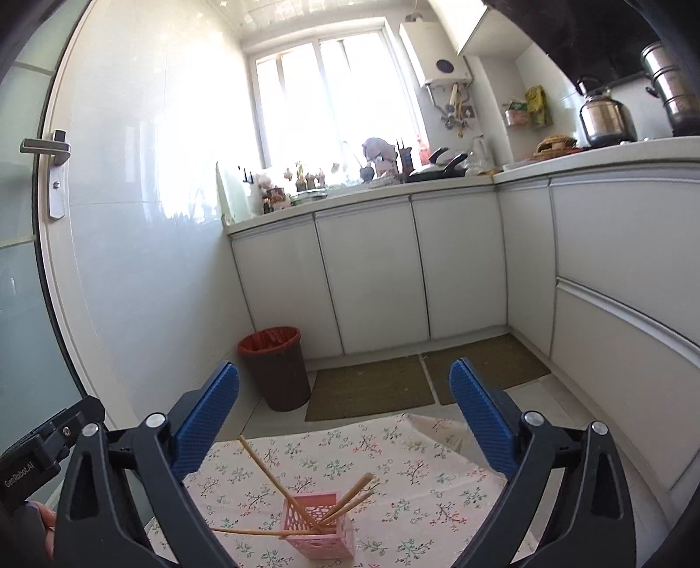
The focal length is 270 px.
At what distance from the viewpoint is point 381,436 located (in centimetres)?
47.2

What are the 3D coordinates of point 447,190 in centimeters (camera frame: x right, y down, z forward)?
(42.0, -40.4, 100.4)

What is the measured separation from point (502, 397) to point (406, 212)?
3.423ft

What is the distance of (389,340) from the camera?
3.939ft

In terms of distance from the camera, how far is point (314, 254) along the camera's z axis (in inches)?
43.83

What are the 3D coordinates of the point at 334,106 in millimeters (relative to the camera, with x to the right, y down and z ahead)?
(-70, -1231, 1518)

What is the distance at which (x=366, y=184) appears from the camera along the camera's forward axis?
155.4 cm

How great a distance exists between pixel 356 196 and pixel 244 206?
615mm

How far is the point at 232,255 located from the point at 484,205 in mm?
1129

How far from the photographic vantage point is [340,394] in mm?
1071

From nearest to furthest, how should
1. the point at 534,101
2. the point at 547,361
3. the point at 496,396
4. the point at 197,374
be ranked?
the point at 496,396 < the point at 197,374 < the point at 547,361 < the point at 534,101

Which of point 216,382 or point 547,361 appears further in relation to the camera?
point 547,361

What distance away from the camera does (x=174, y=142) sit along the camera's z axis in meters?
0.733

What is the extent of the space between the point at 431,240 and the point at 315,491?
0.974 metres

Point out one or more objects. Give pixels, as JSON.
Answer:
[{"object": "glass door", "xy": [26, 306]}, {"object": "pink lattice basket", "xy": [321, 547]}]

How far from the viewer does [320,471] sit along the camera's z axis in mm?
412

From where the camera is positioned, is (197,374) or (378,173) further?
(378,173)

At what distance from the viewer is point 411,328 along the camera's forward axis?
1.177m
